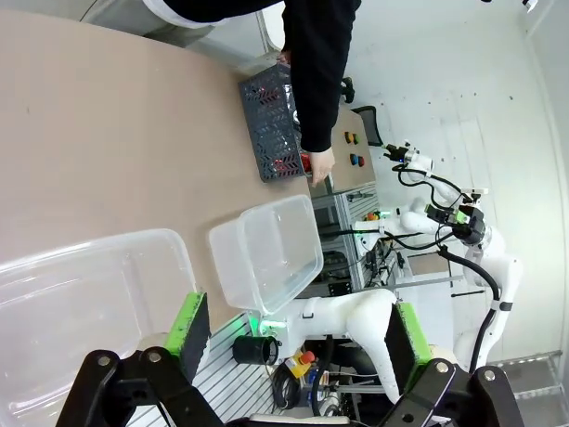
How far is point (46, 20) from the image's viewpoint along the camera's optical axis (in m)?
0.375

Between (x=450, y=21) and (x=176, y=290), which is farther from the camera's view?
(x=450, y=21)

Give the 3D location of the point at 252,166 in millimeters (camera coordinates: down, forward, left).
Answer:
(-119, 845, 82)

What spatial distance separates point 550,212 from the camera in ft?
9.228

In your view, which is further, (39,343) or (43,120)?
(43,120)

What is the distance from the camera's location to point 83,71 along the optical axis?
443 mm

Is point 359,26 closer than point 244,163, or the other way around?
point 244,163

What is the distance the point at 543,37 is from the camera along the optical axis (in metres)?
2.285

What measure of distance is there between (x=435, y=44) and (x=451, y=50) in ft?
0.611

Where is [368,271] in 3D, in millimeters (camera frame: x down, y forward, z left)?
(376, 2123, -544)

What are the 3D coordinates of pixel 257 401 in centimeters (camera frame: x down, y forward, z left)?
(57.0, 91.0, 8.1)

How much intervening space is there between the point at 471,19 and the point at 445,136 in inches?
54.85

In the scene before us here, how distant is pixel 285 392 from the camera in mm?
1008

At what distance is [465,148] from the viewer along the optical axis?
125.34 inches

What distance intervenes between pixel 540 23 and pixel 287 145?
11.113 ft

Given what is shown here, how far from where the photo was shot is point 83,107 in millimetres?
442

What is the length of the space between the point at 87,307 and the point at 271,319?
633 mm

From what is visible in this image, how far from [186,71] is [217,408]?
0.830m

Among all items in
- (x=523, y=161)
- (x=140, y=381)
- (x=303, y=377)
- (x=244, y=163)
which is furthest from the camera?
(x=523, y=161)

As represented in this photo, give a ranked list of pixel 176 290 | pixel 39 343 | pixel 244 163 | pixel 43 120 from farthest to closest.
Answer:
1. pixel 244 163
2. pixel 176 290
3. pixel 43 120
4. pixel 39 343

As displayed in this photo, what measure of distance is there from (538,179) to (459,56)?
156.4 cm

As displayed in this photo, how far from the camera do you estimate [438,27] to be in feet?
9.880

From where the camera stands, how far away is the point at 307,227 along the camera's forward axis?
1063mm
